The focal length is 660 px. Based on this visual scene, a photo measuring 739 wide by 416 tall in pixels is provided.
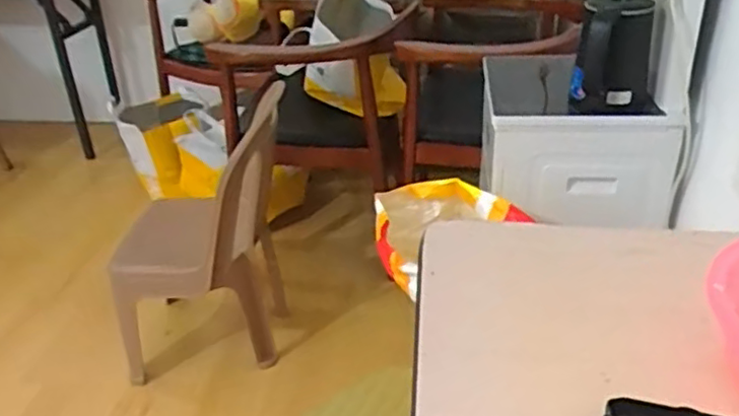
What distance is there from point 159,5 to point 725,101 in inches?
76.60

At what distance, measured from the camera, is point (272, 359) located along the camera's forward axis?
166.9 cm

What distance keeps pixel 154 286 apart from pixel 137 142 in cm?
97.2

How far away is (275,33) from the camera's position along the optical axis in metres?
2.259

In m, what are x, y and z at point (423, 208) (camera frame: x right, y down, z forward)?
(0.097, 0.001, 1.181)

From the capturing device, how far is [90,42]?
2.626 meters

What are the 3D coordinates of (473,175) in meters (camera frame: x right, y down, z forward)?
(0.269, -0.085, 1.701)

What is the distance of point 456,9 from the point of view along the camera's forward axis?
208.5cm

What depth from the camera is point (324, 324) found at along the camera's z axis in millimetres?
1784

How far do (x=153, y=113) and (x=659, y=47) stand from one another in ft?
5.951

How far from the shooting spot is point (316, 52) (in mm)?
1646

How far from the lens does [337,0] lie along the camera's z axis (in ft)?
6.002

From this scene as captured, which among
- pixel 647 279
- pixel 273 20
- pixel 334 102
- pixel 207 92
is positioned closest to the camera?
pixel 647 279

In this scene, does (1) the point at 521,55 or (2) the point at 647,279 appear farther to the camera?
(1) the point at 521,55

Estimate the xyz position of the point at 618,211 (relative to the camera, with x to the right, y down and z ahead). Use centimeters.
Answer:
(46.1, 0.7, 121.8)

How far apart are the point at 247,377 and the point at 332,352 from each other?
22.6 centimetres

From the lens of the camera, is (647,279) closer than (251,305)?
Yes

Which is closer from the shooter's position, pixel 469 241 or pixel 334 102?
pixel 469 241

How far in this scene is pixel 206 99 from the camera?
8.029 feet

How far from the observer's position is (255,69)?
89.09 inches

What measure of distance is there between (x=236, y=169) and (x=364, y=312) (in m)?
0.643

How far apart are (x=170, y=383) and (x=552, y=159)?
1.067 metres

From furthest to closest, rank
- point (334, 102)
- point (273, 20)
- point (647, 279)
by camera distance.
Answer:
point (273, 20), point (334, 102), point (647, 279)
